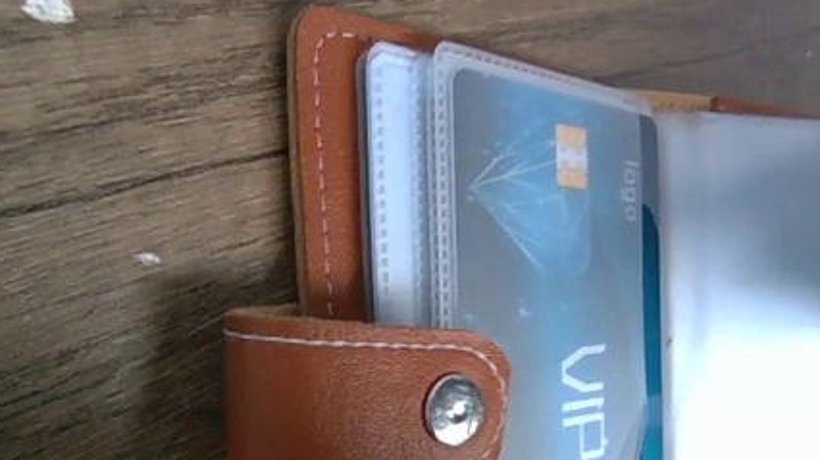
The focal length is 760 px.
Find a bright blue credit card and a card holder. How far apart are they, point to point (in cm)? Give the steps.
Bright blue credit card: at (551, 226), depth ≈ 12.8 cm
Card holder: at (324, 387), depth ≈ 9.1 cm
Offset across the image ≈ 3.9 cm
Depth offset = 12.8 − 9.1 = 3.7 cm
Total distance = √(offset across the image² + depth offset²) = √(3.9² + 3.7²) = 5.4 cm
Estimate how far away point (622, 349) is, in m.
0.14
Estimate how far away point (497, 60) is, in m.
0.12
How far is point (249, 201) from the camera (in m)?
0.10
